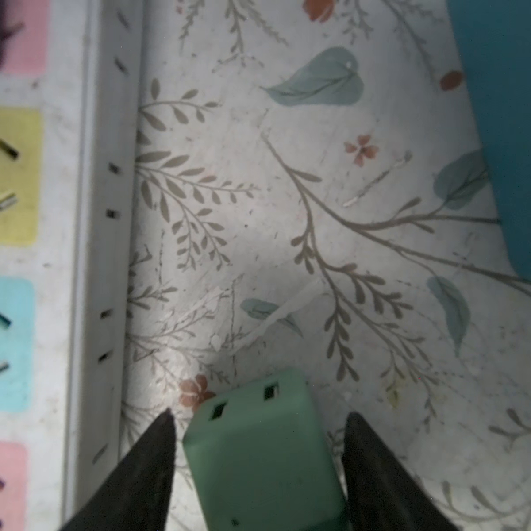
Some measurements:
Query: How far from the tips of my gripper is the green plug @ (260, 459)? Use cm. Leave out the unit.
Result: 1.3
